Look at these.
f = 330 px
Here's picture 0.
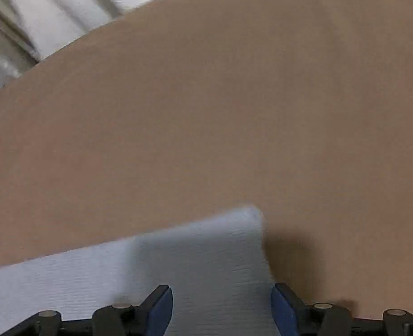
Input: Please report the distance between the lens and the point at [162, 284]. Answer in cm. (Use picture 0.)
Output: 19.0
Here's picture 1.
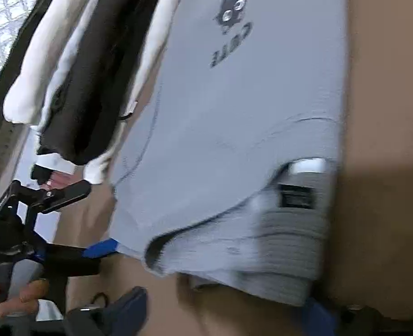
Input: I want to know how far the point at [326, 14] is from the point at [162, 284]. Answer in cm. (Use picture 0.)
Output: 25.4
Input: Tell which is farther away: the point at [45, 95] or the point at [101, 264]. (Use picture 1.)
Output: point at [45, 95]
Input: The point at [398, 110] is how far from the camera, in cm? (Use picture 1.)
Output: 12.0
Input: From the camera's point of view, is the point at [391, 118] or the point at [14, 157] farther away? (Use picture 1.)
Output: point at [14, 157]
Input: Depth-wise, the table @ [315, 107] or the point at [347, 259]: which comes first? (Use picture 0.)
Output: point at [347, 259]
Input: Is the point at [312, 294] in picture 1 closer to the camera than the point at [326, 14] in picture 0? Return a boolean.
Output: true
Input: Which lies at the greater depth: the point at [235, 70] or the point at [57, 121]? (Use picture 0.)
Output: point at [57, 121]
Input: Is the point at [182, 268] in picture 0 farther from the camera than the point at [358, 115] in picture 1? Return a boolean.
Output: true
